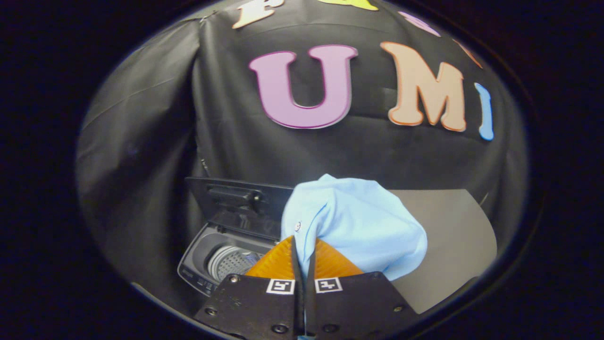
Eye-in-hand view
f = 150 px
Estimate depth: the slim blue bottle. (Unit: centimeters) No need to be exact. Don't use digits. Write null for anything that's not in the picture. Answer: null
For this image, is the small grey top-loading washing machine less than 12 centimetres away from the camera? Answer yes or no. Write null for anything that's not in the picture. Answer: No.
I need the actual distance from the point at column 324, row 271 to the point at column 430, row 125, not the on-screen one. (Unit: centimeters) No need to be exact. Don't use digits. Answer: Forty-seven centimetres.
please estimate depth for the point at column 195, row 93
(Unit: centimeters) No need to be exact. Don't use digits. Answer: Thirty-four centimetres.
